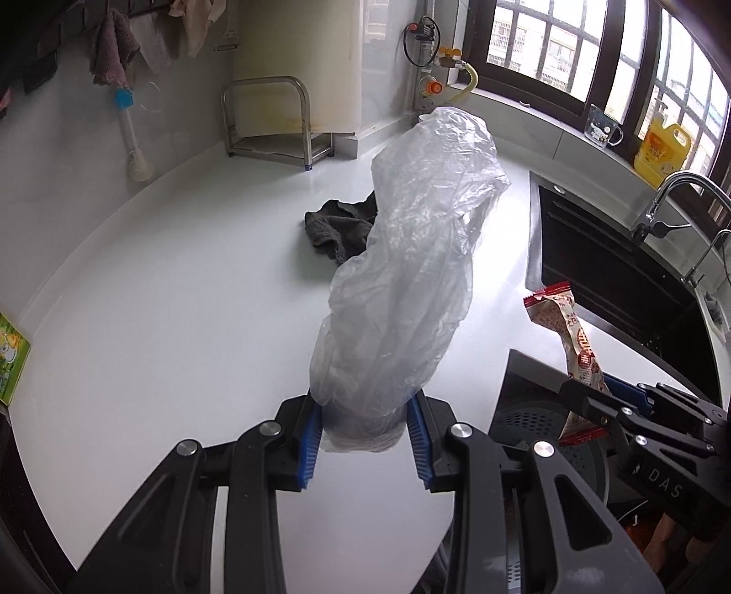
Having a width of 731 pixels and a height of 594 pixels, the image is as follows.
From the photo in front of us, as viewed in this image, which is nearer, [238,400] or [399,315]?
[399,315]

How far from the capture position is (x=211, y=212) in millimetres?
349

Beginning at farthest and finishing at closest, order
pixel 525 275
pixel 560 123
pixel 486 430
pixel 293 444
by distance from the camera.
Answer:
1. pixel 560 123
2. pixel 525 275
3. pixel 486 430
4. pixel 293 444

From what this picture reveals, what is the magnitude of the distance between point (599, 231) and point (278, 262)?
2.255ft

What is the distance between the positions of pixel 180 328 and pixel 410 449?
23.9cm

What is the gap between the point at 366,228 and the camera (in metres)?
0.29

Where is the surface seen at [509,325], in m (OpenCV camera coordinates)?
(0.149, 0.020, 0.262)

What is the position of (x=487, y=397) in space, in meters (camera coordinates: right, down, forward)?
(0.105, 0.078, 0.215)

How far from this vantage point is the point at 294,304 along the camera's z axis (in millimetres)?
261

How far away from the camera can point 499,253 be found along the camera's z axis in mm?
329

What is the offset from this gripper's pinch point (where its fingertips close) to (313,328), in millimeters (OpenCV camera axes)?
(-46, -15, 116)

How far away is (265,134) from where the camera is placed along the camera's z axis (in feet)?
1.35

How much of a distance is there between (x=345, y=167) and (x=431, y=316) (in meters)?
0.43

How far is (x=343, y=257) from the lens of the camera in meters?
0.28

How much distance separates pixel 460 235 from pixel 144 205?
514 mm

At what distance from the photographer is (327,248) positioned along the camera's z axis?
0.915 feet

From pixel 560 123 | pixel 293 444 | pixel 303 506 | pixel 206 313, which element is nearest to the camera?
pixel 293 444

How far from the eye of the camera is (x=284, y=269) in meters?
0.29

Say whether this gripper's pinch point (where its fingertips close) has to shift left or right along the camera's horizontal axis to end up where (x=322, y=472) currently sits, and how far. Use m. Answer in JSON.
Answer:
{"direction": "left", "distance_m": 0.031}

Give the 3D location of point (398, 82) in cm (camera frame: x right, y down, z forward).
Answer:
(7.4, -49.9, 47.3)

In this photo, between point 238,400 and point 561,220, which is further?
point 561,220

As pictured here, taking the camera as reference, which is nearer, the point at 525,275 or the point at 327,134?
the point at 525,275

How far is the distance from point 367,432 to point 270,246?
0.865ft

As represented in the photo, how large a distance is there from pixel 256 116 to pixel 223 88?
99mm

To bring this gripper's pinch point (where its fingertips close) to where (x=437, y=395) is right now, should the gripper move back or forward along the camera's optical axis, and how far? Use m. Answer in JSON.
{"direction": "forward", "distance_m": 0.085}

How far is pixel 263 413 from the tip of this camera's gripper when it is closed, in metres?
0.11

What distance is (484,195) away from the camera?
0.08 metres
